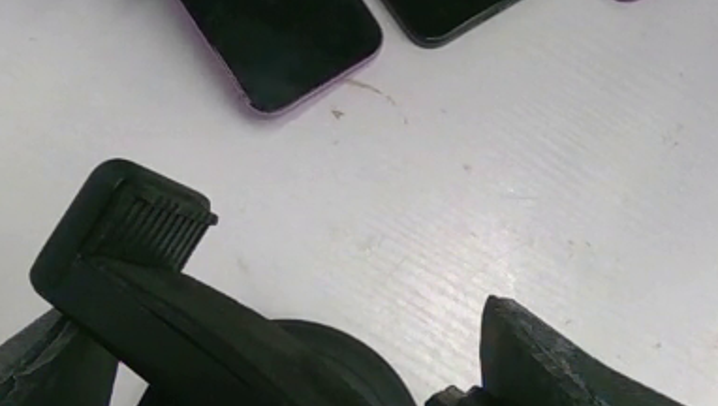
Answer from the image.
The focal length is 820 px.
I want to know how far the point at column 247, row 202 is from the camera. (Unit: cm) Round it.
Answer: about 35 centimetres
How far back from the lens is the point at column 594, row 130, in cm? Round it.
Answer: about 36 centimetres
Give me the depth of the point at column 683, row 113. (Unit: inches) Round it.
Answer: about 14 inches
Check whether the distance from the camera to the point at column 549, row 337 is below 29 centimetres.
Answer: yes
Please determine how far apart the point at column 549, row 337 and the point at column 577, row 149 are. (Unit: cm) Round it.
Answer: about 25 centimetres
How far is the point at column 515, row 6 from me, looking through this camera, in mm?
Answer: about 372 millimetres
